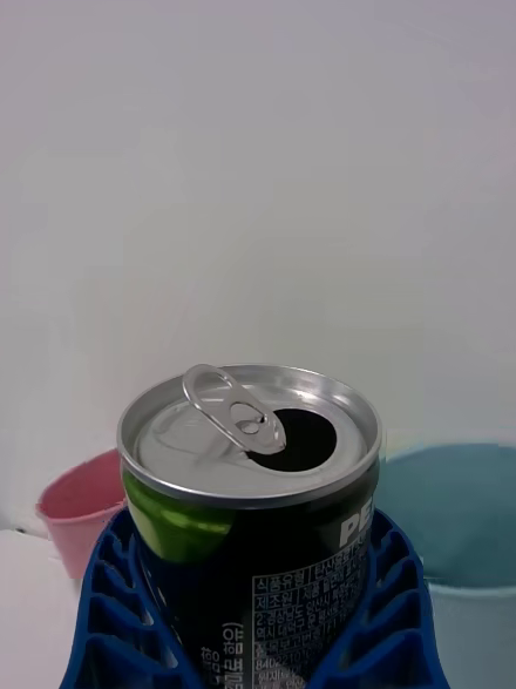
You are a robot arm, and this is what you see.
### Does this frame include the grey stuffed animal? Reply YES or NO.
NO.

### Depth to the light blue bin @ <472, 541>, please. No need to be exact.
37 cm.

### Where in the image can you see the pink bin?
<79, 506>

